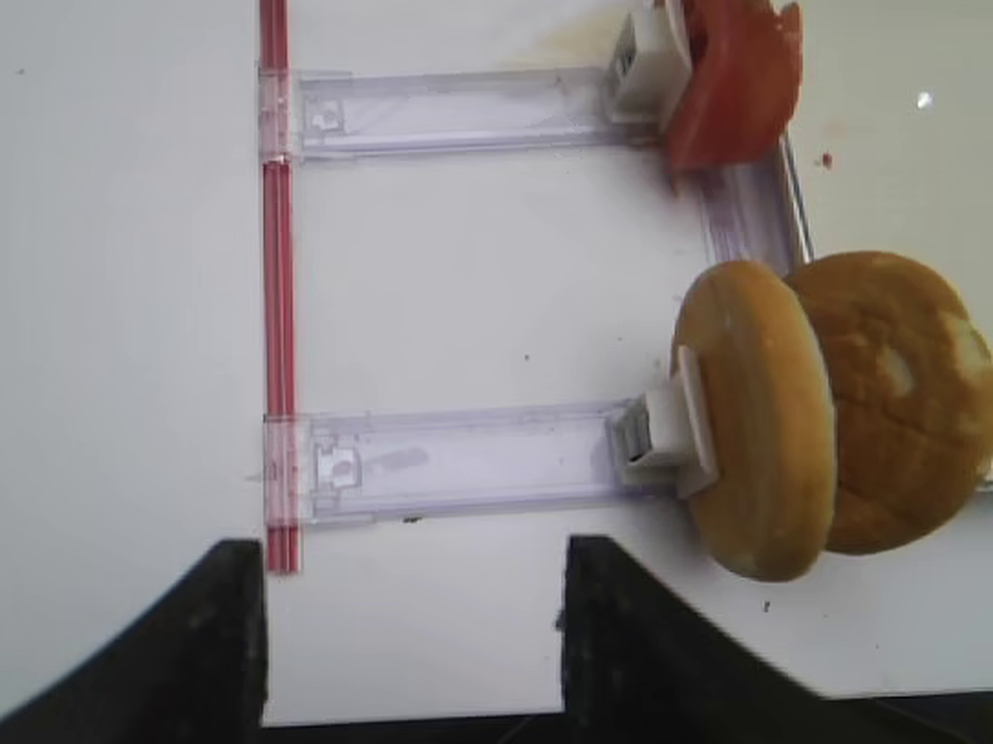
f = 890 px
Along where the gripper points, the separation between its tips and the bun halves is 11 cm.
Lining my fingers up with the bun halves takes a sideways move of 9 cm to the right.
